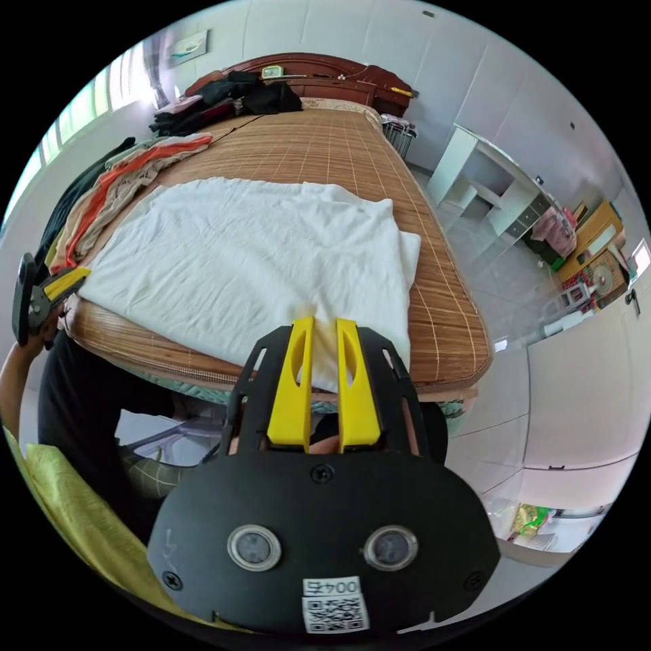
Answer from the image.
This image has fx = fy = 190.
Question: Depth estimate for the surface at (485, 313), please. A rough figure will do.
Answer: around 103 cm

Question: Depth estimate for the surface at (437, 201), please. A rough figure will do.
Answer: around 138 cm

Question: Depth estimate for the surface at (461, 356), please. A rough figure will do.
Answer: around 20 cm

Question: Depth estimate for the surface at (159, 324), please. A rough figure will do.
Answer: around 15 cm

